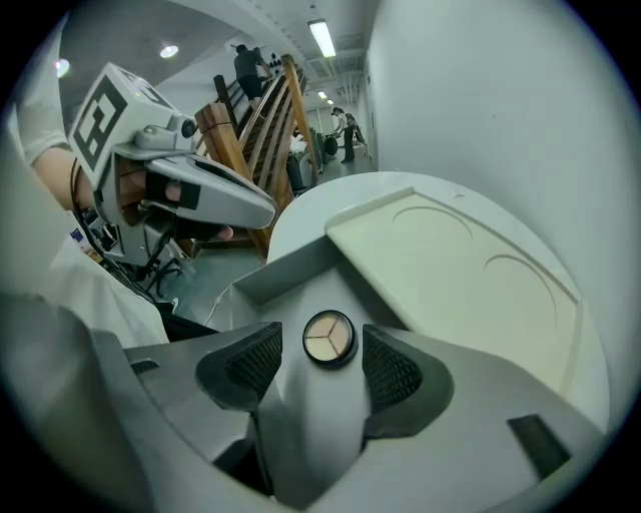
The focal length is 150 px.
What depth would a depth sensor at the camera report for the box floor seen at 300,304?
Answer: 178 millimeters
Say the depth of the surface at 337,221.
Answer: 159 millimeters
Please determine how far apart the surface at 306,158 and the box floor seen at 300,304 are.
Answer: 2671 millimeters
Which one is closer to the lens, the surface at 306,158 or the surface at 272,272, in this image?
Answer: The surface at 272,272
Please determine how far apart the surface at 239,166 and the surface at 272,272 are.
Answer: 1103 millimeters
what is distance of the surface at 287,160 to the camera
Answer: 1989 millimeters
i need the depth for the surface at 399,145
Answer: 1215 millimeters
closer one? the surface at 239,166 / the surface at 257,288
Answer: The surface at 257,288
